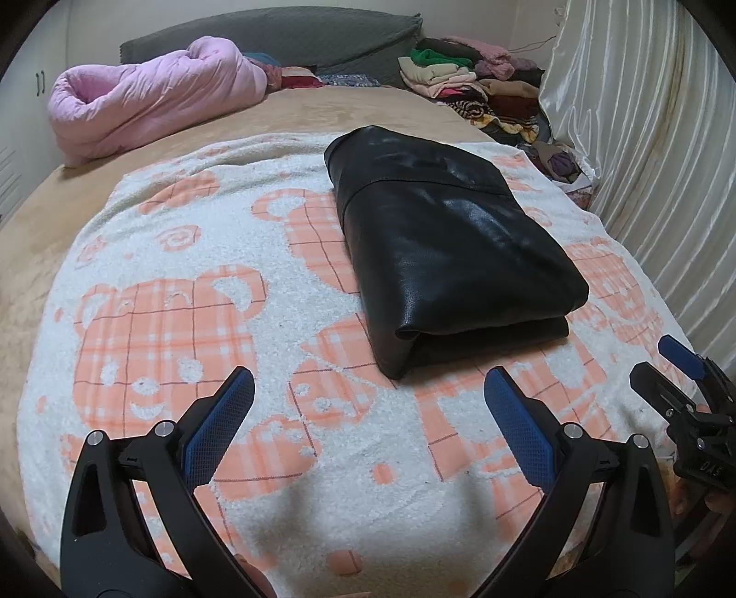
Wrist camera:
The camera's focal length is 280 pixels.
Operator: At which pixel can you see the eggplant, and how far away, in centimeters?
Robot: This image doesn't seem to have an eggplant in it.
